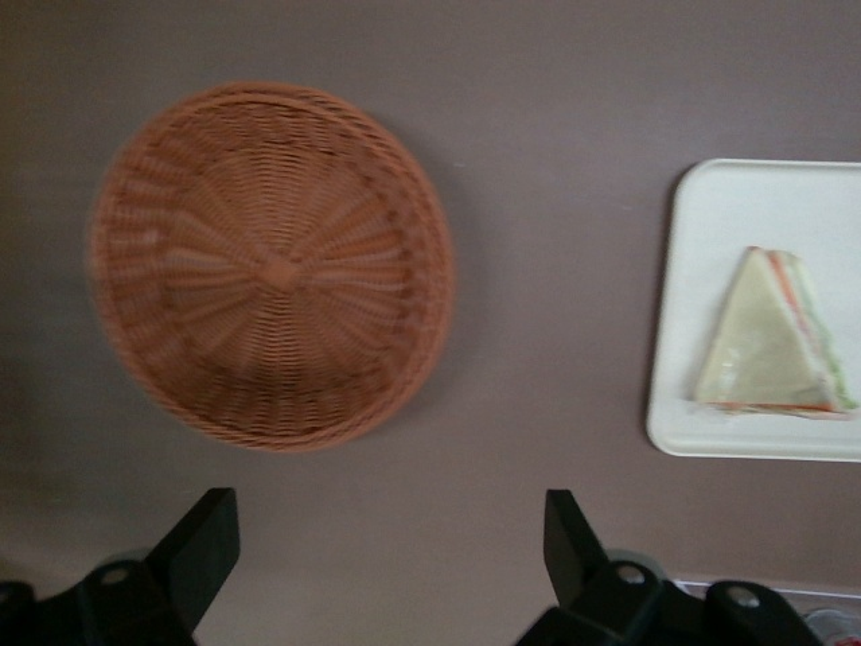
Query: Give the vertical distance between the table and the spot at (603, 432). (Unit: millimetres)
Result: 0
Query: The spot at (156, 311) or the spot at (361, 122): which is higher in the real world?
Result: spot at (361, 122)
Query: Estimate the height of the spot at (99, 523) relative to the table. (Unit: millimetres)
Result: 0
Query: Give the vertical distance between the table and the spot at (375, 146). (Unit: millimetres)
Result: 56
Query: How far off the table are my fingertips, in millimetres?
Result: 314
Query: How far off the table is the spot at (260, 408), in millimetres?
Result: 27
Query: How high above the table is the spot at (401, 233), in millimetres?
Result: 22
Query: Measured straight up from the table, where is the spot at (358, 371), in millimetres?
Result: 20
